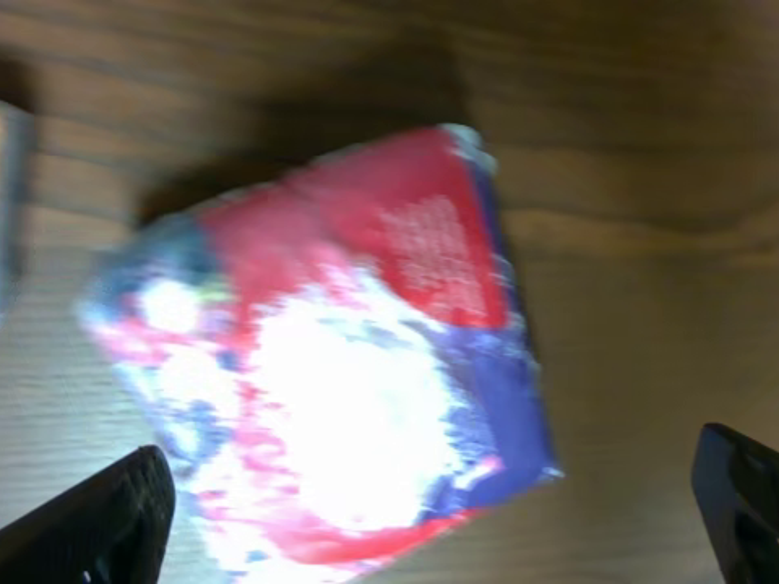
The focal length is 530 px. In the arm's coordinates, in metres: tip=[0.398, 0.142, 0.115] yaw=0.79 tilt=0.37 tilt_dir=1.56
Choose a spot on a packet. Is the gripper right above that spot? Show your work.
Packet: pixel (302, 318)
Going straight down, the gripper lands at: (363, 373)
Offset right in the picture ≈ -0.017 m
Offset up in the picture ≈ 0.017 m
Picture right, in the arm's axes = (cos(yaw), sin(yaw)) = (cos(0.79), sin(0.79)) = (0.704, 0.710)
Picture up, in the arm's axes = (-sin(yaw), cos(yaw)) = (-0.710, 0.704)
Move = offset right * picture right + offset up * picture up = -0.017 * (0.704, 0.710) + 0.017 * (-0.710, 0.704) = (-0.024, 0.000) m
New position = tip + move = (0.398, 0.142) + (-0.024, 0.000) = (0.374, 0.142) m
Distance to move = sqrt((-0.024)^2 + 0.000^2) = 0.024 m
Lined up (within 0.02 m)? 0.024 >= 0.02, so no
